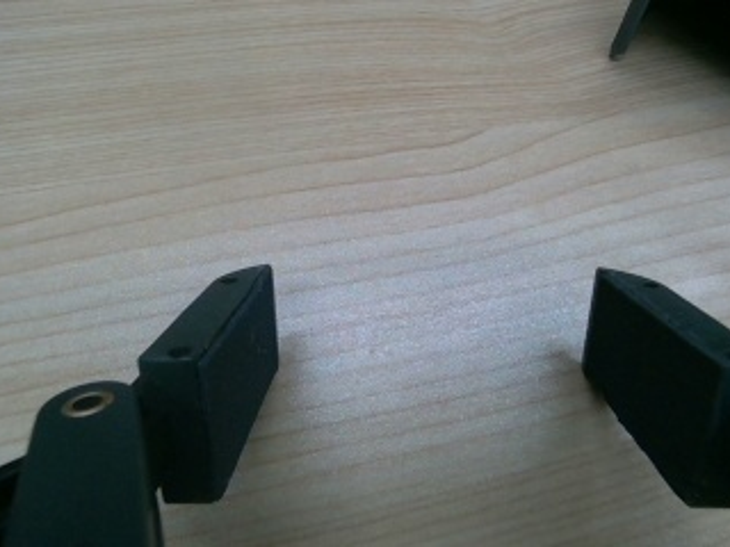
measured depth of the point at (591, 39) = 0.159 m
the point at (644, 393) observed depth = 0.075 m
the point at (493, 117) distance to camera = 0.143 m
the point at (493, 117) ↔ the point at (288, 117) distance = 0.060 m
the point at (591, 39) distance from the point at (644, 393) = 0.131 m
